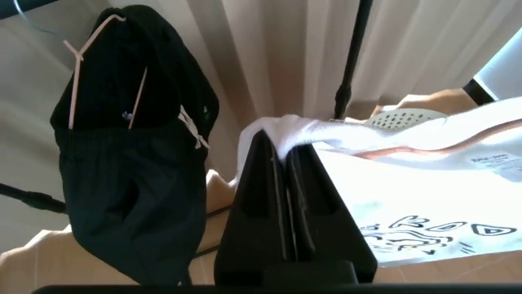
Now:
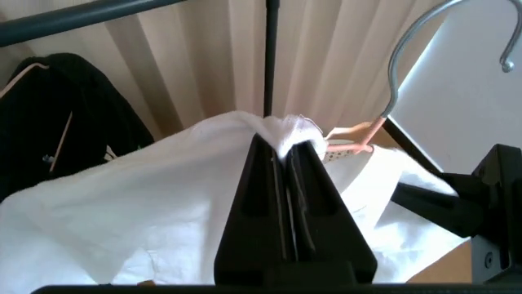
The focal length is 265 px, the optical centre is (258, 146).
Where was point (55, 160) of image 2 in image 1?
[132, 117]
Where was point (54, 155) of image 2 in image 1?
[132, 112]
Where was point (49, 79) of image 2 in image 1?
[126, 32]
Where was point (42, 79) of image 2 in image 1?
[119, 32]
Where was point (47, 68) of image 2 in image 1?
[124, 20]
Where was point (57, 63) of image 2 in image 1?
[133, 13]
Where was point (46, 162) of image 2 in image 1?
[125, 119]
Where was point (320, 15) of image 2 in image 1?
out of view
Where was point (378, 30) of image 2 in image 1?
out of view
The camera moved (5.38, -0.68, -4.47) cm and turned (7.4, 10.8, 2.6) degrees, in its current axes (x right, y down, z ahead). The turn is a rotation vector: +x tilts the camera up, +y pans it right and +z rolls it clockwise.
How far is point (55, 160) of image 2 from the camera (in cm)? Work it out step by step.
In image 1: (132, 117)
Lens distortion: small
Corrected for the turn = (132, 117) rotated by (-7.4, -10.8, -2.6) degrees = (64, 158)
Shift in x = 64 − 55 = 9 px, too small to triangulate
Depth by eye ≈ 44.2 cm
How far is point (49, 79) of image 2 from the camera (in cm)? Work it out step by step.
In image 1: (126, 32)
Lens distortion: small
Corrected for the turn = (126, 32) rotated by (-7.4, -10.8, -2.6) degrees = (60, 67)
Shift in y = 67 − 79 = -12 px
Pixels from centre = 67 − 146 = -79 px
Depth = (focal length × move down − pixels from centre × move ahead) ÷ shift = (265 × (-0.68) − (-79) × (-4.47)) ÷ (-12) = (-180.2 − 353.13) ÷ (-12) = -533.33 ÷ (-12) = 44.4 cm
